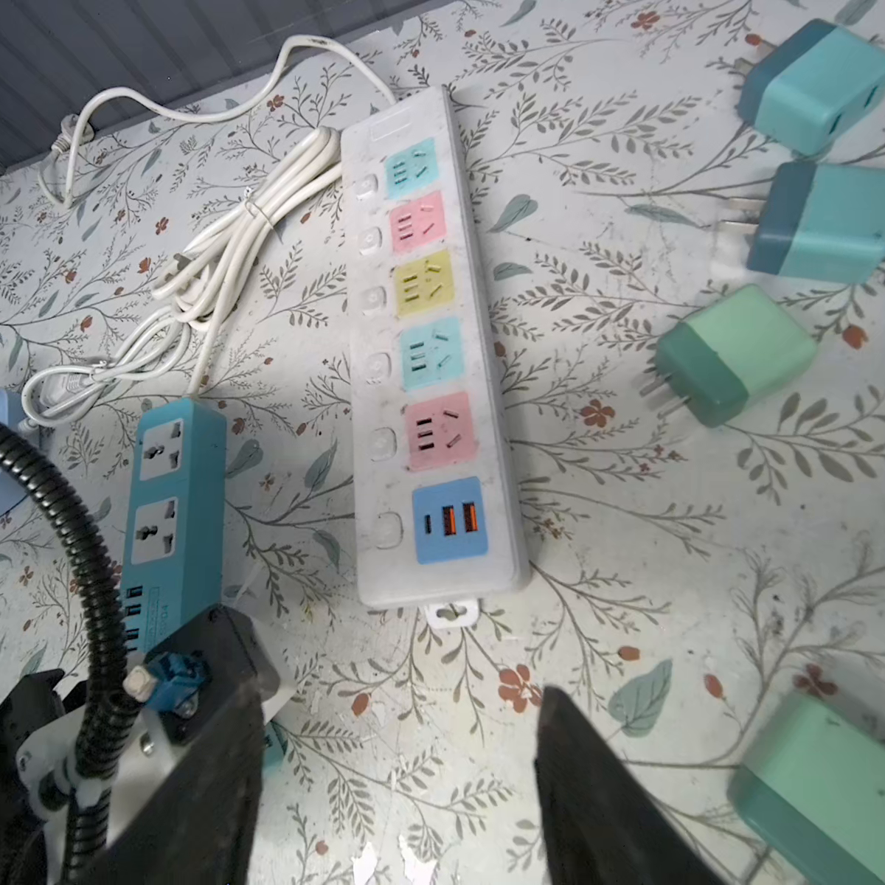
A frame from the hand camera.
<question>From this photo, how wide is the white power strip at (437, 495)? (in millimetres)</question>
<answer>~78 mm</answer>
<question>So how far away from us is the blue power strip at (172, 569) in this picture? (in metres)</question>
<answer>~0.28 m</answer>
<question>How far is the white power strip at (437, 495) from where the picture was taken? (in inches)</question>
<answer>~9 in</answer>
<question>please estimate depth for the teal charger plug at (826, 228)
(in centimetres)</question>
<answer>~21 cm</answer>
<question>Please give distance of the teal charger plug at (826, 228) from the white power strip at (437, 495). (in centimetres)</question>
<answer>~20 cm</answer>
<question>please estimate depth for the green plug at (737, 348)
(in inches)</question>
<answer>~8 in</answer>
